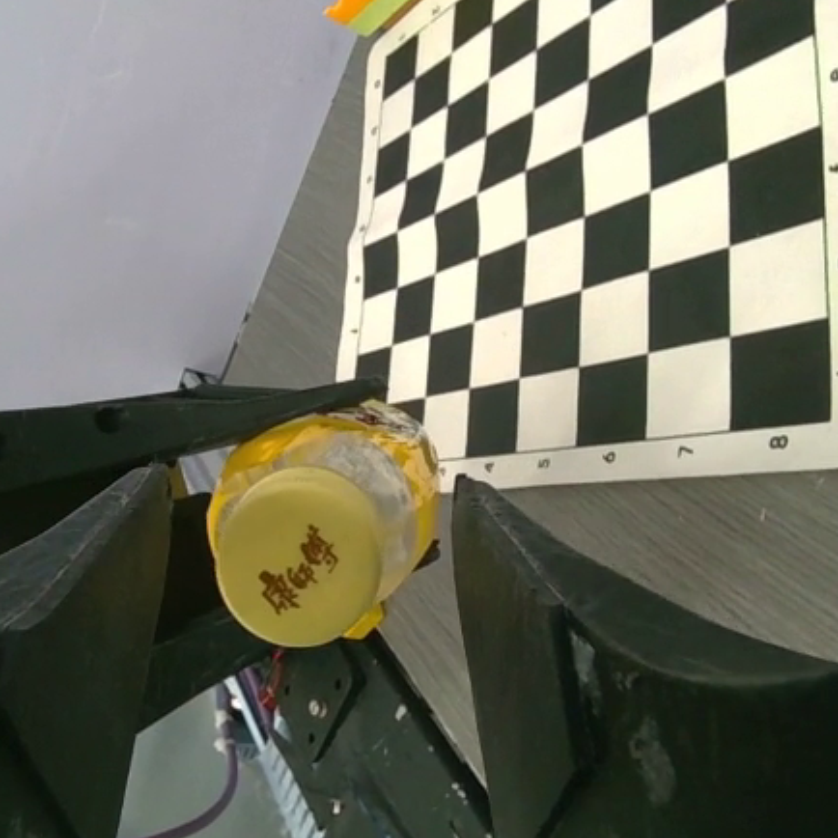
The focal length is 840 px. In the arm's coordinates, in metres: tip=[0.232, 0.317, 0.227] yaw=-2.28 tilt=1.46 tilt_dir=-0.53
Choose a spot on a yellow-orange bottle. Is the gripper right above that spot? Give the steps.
Yellow-orange bottle: at (321, 522)
Where the gripper would land: (305, 492)
Error right in the picture ≈ 0.002 m
Error up in the picture ≈ -0.005 m
Picture right, in the arm's axes = (cos(yaw), sin(yaw)) = (cos(-2.28), sin(-2.28)) = (-0.651, -0.759)
Picture up, in the arm's axes = (-sin(yaw), cos(yaw)) = (0.759, -0.651)
Move = error right * picture right + error up * picture up = 0.002 * (-0.651, -0.759) + (-0.005) * (0.759, -0.651) = (-0.005, 0.002) m
Goal = tip + move = (0.232, 0.317) + (-0.005, 0.002) = (0.227, 0.319) m
Length of the move = sqrt((-0.005)^2 + 0.002^2) = 0.005 m
Lined up (within 0.02 m)? 0.005 < 0.02, so yes
